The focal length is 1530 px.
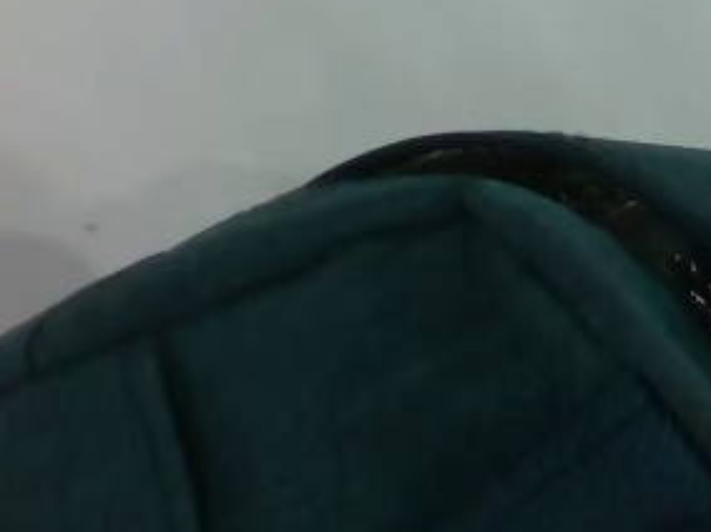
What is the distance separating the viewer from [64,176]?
14.58 inches

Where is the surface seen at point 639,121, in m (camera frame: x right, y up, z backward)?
(0.104, 0.053, -0.553)

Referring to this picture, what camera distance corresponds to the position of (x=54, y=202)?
366mm

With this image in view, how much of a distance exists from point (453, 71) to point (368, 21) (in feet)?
0.117

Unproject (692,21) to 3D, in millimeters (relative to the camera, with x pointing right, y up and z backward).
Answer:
(137, 100, -611)

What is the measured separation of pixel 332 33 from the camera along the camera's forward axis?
1.497 ft

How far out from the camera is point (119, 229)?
1.231 feet

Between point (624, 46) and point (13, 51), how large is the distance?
266mm

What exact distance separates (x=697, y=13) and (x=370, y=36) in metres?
0.201

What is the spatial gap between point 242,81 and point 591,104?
6.35 inches

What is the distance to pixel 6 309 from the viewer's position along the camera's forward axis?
345mm

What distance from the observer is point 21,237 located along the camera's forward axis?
35.6 centimetres

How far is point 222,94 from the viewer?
41.6 centimetres

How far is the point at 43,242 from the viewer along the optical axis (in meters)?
0.359

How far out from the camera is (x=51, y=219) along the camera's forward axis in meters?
0.363

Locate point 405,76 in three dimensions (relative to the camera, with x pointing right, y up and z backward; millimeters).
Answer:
(15, 59, -473)
